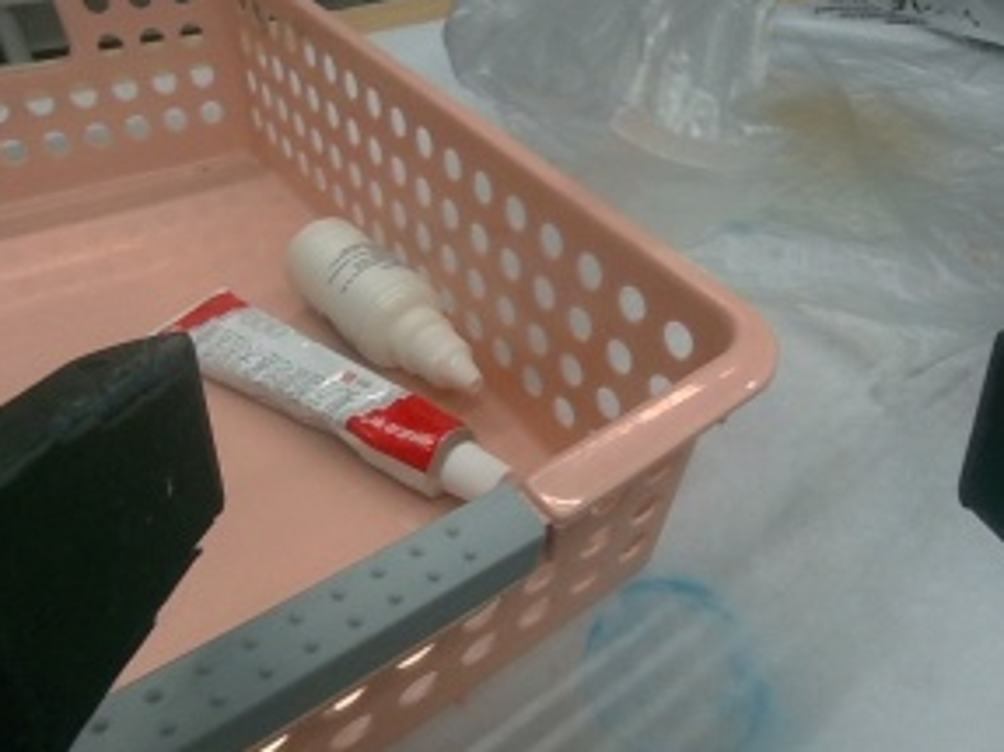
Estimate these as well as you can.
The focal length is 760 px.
Prompt: Tell me the width of the small white bottle at (355, 281) in the real world. (Unit: inches)
Response: 1.1

Prompt: Estimate the distance between the camera and the small white bottle at (355, 281). (Unit: inches)
Response: 9.2

Prompt: Which one is more distant from the lens: the red-and-white tube at (260, 358) or the pink perforated basket at (43, 197)?
Response: pink perforated basket

